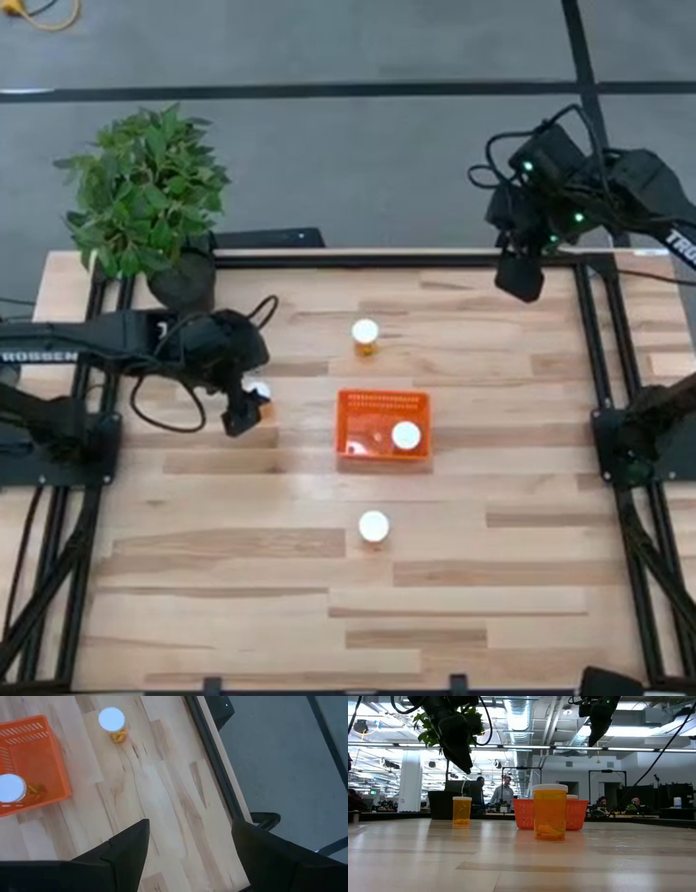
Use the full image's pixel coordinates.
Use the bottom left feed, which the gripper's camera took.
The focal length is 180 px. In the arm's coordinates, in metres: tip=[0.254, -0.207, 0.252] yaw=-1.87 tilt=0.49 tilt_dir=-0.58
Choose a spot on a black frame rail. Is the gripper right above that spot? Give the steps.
Black frame rail: at (214, 767)
Spot straight below the gripper: (161, 818)
Offset right in the picture ≈ 0.113 m
Offset up in the picture ≈ 0.111 m
Picture right, in the arm's axes = (cos(yaw), sin(yaw)) = (cos(-1.87), sin(-1.87)) = (-0.295, -0.956)
Picture up, in the arm's axes = (-sin(yaw), cos(yaw)) = (0.956, -0.295)
Move = offset right × picture right + offset up × picture up = 0.113 × (-0.295, -0.956) + 0.111 × (0.956, -0.295) = (0.073, -0.141) m
Goal = tip + move = (0.254, -0.207) + (0.073, -0.141) = (0.327, -0.348) m
Length of the move = √(0.073² + (-0.141)²) = 0.159 m
Lined up (within 0.02 m)? 0.159 ≥ 0.02, so no
